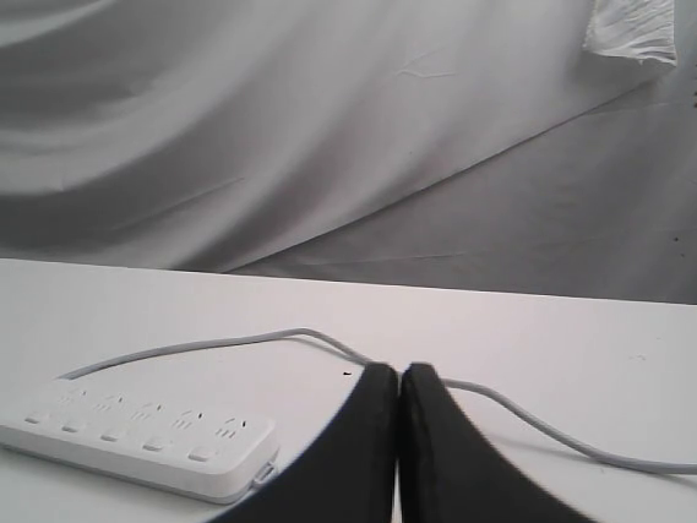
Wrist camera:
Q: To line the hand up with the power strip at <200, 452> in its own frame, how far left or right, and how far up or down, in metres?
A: left by 0.135 metres, down by 0.200 metres
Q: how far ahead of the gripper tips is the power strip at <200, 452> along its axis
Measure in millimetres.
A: 261 millimetres
